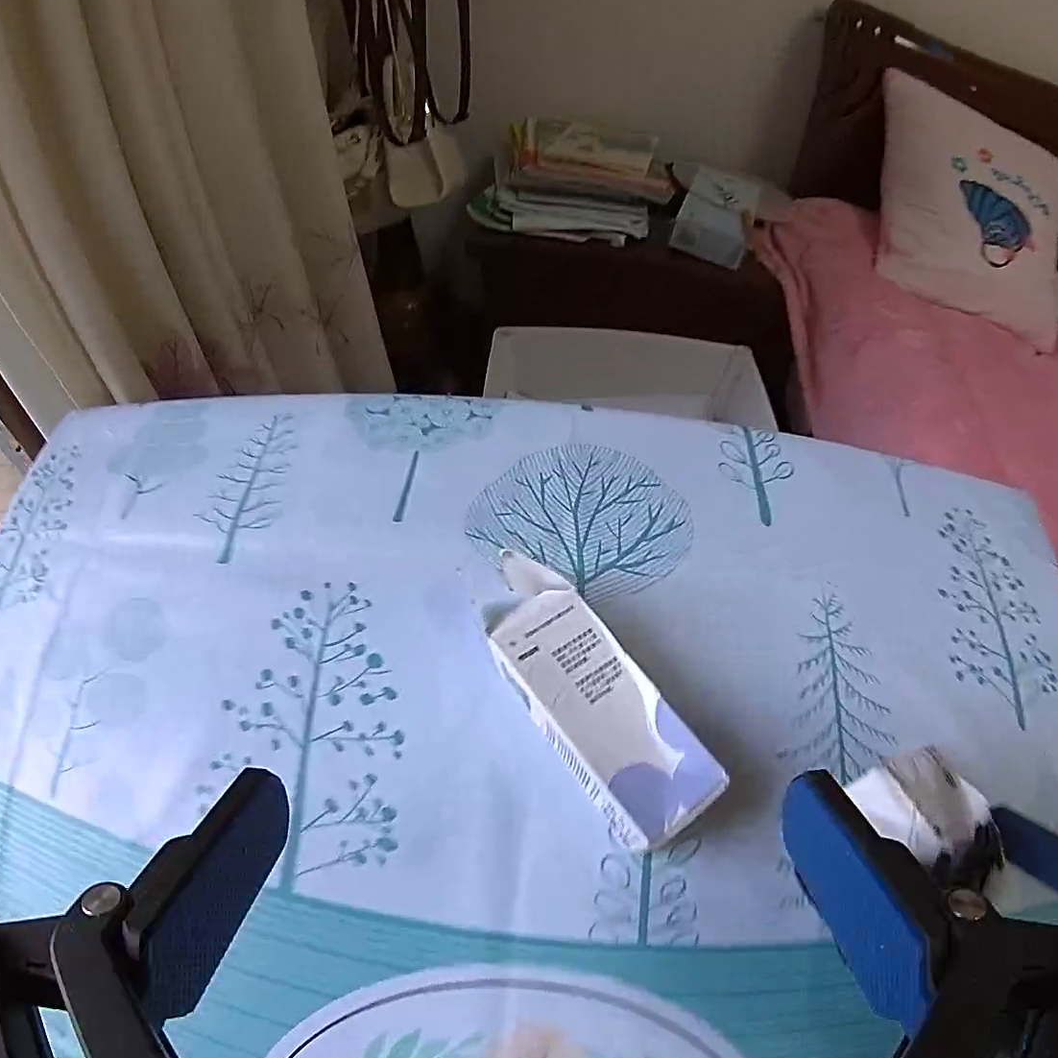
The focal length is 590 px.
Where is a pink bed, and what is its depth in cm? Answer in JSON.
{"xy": [1012, 459], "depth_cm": 46.9}
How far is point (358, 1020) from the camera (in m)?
0.16
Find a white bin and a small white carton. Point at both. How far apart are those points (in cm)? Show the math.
White bin: at (628, 372), depth ≈ 65.7 cm
Small white carton: at (599, 709), depth ≈ 18.5 cm
Difference in the image plane ≈ 32.5 cm
Depth difference = 65.7 − 18.5 = 47.2 cm
Straight-line distance = √(difference in the image plane² + depth difference²) = √(32.5² + 47.2²) = 57.3 cm
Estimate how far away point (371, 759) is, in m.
0.21
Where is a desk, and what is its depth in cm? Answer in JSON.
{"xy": [167, 632], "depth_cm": 23.2}
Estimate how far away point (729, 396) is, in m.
0.65
